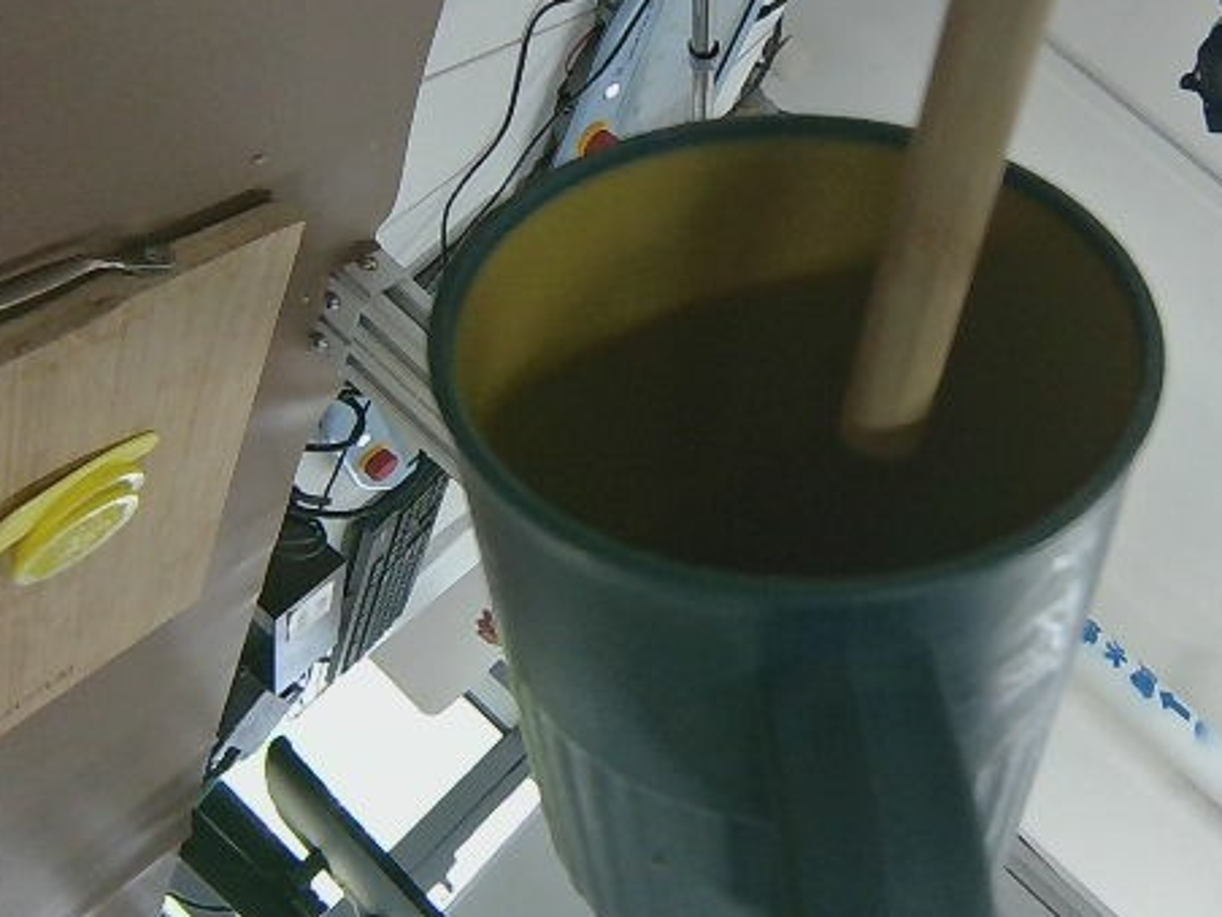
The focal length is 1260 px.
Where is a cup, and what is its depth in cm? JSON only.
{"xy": [793, 650], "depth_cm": 10.2}
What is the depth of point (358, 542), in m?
1.221
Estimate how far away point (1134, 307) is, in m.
0.129
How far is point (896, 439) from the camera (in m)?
0.149
